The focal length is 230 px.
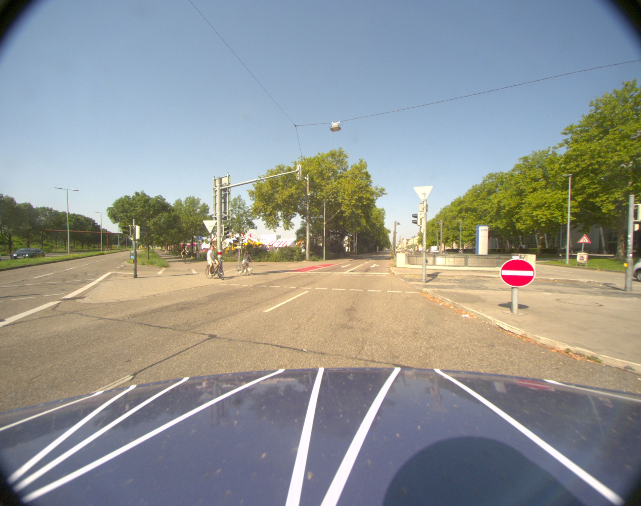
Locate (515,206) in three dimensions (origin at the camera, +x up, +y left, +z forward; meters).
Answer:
(7.46, -29.56, 34.41)

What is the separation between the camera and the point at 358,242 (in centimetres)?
6899

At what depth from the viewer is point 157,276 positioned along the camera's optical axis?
15510mm

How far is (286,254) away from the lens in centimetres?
2921

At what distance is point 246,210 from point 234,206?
151 cm

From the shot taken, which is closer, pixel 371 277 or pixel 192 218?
pixel 371 277

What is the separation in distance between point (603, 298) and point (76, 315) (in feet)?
53.9

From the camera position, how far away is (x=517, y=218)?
1353 inches

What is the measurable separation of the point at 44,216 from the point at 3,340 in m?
83.3

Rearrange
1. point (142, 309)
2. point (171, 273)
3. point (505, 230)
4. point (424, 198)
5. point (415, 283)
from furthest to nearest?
1. point (505, 230)
2. point (171, 273)
3. point (415, 283)
4. point (424, 198)
5. point (142, 309)

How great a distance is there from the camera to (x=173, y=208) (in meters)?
28.3

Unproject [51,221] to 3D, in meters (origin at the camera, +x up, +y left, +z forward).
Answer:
(9.06, 71.45, 59.58)

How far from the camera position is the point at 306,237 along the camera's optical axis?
32.4 meters

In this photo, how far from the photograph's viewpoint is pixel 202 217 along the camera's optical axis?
3232 centimetres

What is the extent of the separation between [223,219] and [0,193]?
199 feet

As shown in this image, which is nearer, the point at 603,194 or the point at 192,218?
the point at 603,194

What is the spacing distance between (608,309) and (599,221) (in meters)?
31.7

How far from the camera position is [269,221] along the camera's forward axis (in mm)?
30842

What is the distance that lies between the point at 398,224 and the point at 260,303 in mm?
38564

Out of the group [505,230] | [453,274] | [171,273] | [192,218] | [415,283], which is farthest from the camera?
[505,230]

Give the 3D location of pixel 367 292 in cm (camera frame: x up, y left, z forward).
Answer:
(-148, -185, 906)

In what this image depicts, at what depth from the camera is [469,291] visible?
8.73 m

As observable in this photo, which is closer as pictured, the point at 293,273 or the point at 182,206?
the point at 293,273
